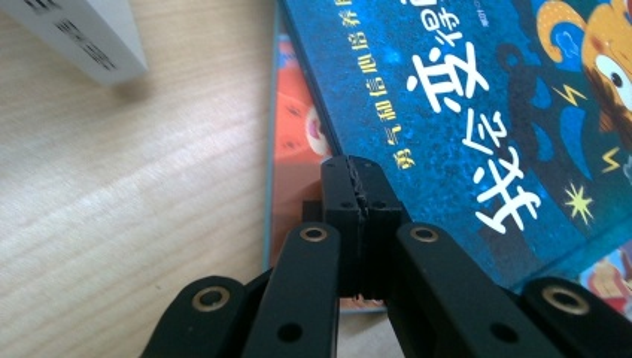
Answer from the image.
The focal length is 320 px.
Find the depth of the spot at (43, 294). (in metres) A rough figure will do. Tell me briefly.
The depth is 0.09 meters.

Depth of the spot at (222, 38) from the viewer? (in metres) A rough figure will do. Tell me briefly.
I'd estimate 0.13 meters.

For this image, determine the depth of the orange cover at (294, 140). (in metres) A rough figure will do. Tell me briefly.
Looks like 0.10 meters.

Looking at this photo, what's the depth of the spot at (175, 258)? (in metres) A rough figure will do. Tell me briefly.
0.11 meters, roughly.

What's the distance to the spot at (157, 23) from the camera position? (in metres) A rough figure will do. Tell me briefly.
0.12 meters.

